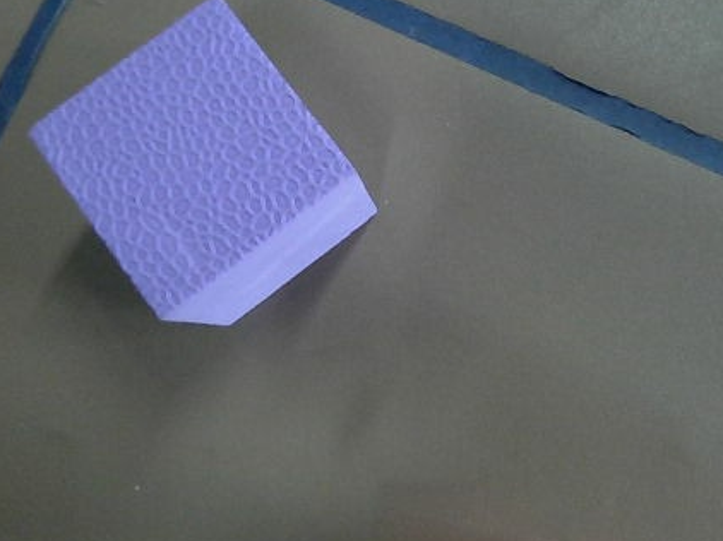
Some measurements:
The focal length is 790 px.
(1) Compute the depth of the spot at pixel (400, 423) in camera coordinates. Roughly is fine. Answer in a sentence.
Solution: Along the camera's viewing axis, the spot at pixel (400, 423) is 25 centimetres out.
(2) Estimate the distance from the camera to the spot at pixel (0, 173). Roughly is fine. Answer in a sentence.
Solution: The camera's distance to the spot at pixel (0, 173) comes out to 27 centimetres.
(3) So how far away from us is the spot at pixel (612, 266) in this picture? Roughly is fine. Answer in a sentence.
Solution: In this image, the depth of the spot at pixel (612, 266) is roughly 24 centimetres.
